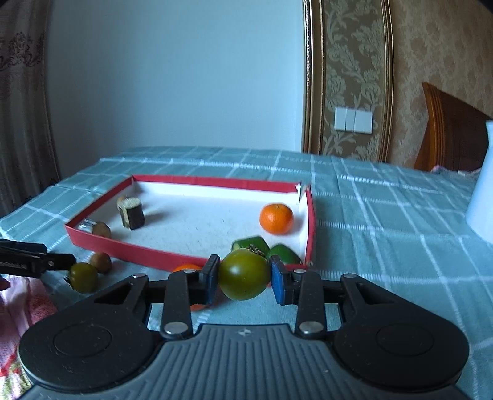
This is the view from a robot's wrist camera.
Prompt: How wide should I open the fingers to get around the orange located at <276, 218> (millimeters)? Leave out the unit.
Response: 43

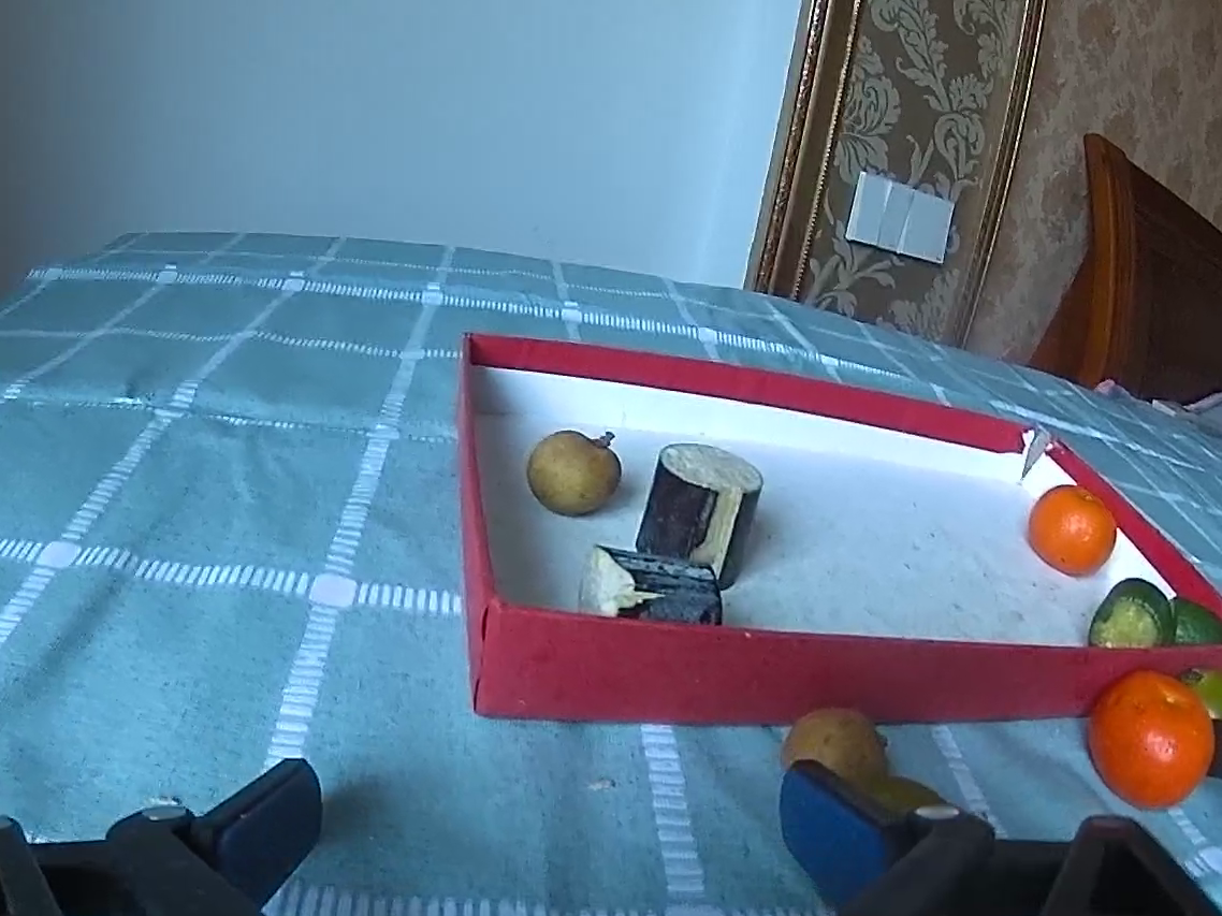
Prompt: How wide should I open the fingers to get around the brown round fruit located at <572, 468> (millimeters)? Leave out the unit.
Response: 32

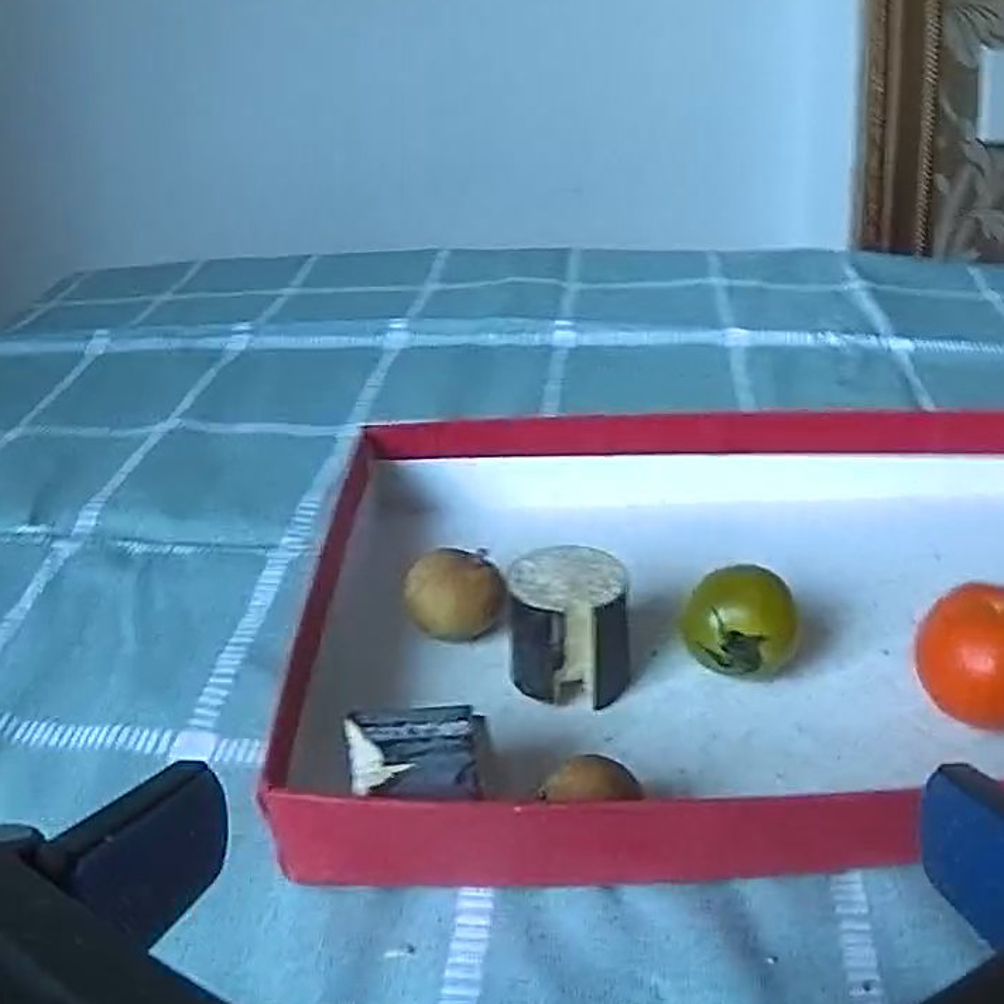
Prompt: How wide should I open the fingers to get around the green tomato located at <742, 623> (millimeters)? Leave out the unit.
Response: 33

